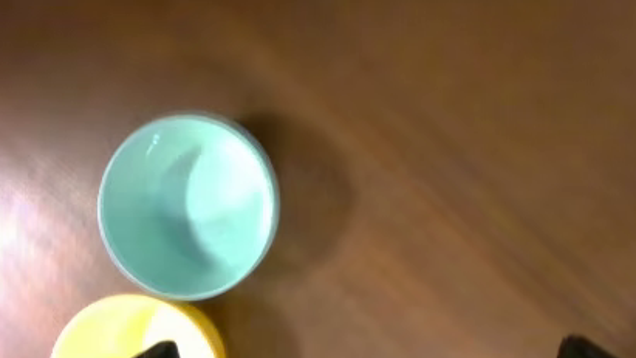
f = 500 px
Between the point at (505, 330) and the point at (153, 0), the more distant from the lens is the point at (153, 0).
